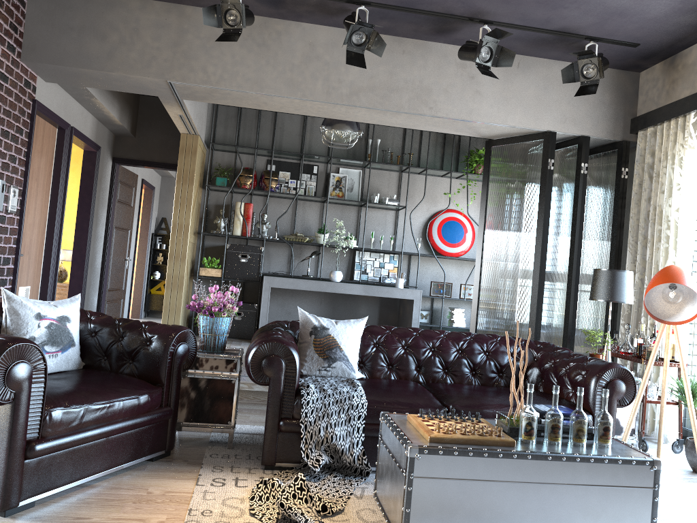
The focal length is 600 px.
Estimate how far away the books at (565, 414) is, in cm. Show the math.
Opposite edges: (537, 413), (592, 418)
Real size: about 30.2 cm
Size in the image = sqrt((592 - 537)^2 + (418 - 413)^2) = 55 px
Depth = focal length * real size / size in the image = 600 * 30.2 / 55 = 329.5 cm
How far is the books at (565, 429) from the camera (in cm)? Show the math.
Opposite edges: (537, 430), (593, 430)
Real size: about 30.3 cm
Size in the image = 593 - 537 = 56 px
Depth = focal length * real size / size in the image = 600 * 30.3 / 56 = 324.6 cm
